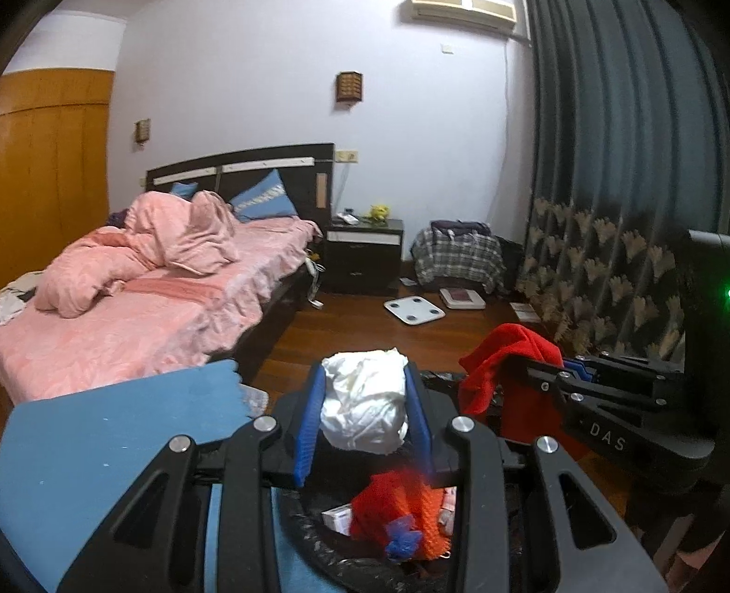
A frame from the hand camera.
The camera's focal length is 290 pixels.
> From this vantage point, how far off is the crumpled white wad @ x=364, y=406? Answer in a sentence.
The crumpled white wad @ x=364, y=406 has a depth from the camera of 0.3 feet.
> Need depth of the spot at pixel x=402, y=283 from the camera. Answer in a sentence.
In camera coordinates, the spot at pixel x=402, y=283 has a depth of 7.0 feet.
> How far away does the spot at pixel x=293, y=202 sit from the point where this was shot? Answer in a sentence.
The depth of the spot at pixel x=293, y=202 is 6.7 feet.
